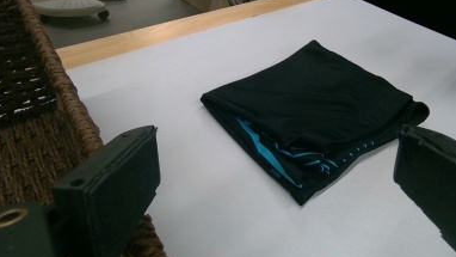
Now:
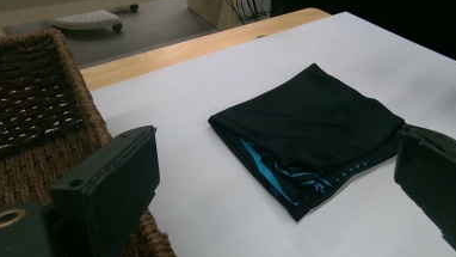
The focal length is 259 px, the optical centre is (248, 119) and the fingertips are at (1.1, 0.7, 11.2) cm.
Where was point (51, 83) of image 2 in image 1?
[18, 53]
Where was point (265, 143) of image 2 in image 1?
[264, 121]
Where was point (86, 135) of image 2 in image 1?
[63, 115]
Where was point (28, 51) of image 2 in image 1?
out of view
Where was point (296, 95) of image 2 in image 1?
[296, 72]
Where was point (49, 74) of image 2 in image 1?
[14, 42]
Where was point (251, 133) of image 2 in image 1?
[248, 111]
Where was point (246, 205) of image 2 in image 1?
[244, 188]
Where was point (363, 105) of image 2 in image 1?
[368, 82]
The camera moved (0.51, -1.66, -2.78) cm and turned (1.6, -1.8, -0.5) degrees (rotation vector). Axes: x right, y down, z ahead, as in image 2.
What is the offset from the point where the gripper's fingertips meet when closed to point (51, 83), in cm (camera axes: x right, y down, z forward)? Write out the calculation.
Same point in image 1: (18, 53)
Lens distortion: small
With the camera's turn undone = (18, 53) rotated by (-1.6, 1.8, 0.5) degrees = (34, 60)
Disparity in y = 60 - 83 = -23 px
Pixels from centre = 60 - 119 = -59 px
Depth = (focal length × move down - pixels from centre × move ahead) / disparity = (259 × (-1.66) - (-59) × (-2.78)) / (-23) = (-429.94 - 164.02) / (-23) = -593.96 / (-23) = 25.8 cm
Right of the camera ≈ -19.8 cm
Down from the camera ≈ -3.6 cm
From the fingertips = (right, down, depth) - fingertips = (-19.8, -3.6, 25.8) - (1.1, 0.7, 11.2) = (-20.9, -4.3, 14.6) cm
Would closing now pinch that exact spot? no
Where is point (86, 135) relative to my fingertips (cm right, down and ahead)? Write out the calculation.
Same point in image 1: (63, 115)
Lens distortion: small
With the camera's turn undone = (63, 115) rotated by (-1.6, 1.8, 0.5) degrees = (75, 121)
Disparity in y = 121 - 135 = -14 px
Pixels from centre = 121 - 119 = 2 px
Depth = (focal length × move down - pixels from centre × move ahead) / disparity = (259 × (-1.66) - 2 × (-2.78)) / (-14) = (-429.94 - (-5.56)) / (-14) = -424.38 / (-14) = 30.3 cm
Right of the camera ≈ -19.1 cm
Down from the camera ≈ 2.0 cm
From the fingertips = (right, down, depth) - fingertips = (-19.1, 2.0, 30.3) - (1.1, 0.7, 11.2) = (-20.2, 1.3, 19.1) cm
Would closing now pinch that exact spot? no
